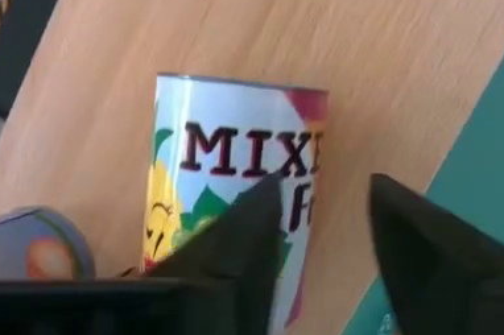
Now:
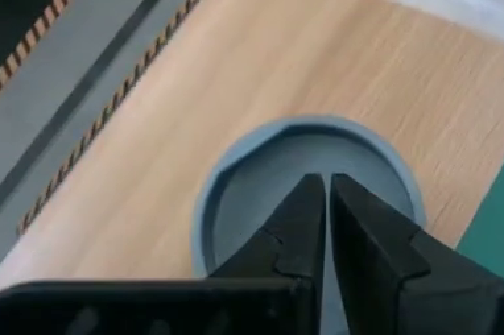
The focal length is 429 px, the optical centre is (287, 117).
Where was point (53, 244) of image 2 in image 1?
[54, 108]
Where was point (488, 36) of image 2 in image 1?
out of view
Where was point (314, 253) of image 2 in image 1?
on the gripper
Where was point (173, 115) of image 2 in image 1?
out of view
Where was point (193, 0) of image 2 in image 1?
out of view
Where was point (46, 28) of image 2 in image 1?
out of view
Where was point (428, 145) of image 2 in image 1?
out of view
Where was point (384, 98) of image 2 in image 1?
out of view
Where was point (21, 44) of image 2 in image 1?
out of view
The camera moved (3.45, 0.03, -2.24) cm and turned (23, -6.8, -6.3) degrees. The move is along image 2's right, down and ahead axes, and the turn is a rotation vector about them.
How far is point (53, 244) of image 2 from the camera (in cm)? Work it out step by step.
In image 1: (54, 108)
Lens distortion: small
Corrected for the turn = (54, 108) rotated by (-23, 6.8, 6.3) degrees = (97, 260)
Disparity in x = 97 - 53 = 44 px
Pixels from centre = 97 - 287 = -190 px
Depth = (focal length · move right - pixels from centre · move ahead) / disparity = (429 · 3.45 - (-190) · (-2.24)) / 44 = (1480.05 - 425.6) / 44 = 1054.45 / 44 = 24.0 cm
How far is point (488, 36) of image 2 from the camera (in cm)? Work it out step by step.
In image 1: out of view, so can't triangulate
Estimated depth ≈ 20.4 cm
